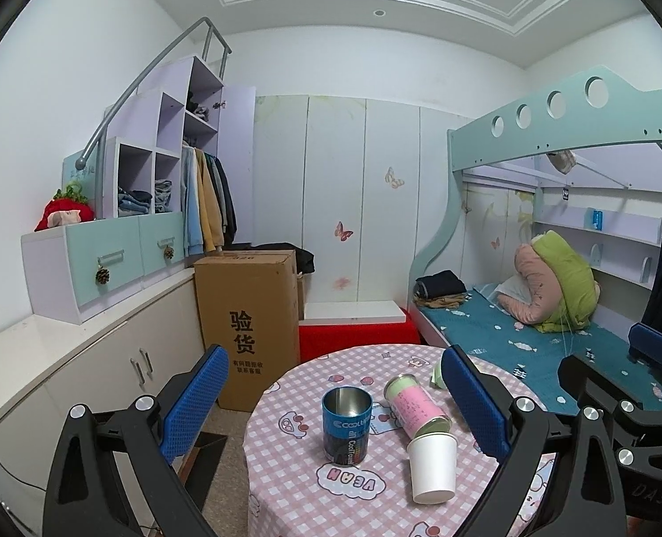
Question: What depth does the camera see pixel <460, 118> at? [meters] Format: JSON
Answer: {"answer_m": 1.69}

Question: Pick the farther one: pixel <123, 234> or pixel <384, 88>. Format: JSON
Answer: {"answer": "pixel <384, 88>"}

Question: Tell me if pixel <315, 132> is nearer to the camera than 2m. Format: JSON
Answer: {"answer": true}

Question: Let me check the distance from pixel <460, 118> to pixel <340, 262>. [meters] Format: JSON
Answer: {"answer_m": 1.47}

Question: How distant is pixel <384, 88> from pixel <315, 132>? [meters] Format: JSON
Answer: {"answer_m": 0.63}

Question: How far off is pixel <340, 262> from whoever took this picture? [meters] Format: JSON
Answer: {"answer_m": 1.89}

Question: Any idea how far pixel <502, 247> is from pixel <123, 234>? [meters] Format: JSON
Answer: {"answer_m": 2.41}

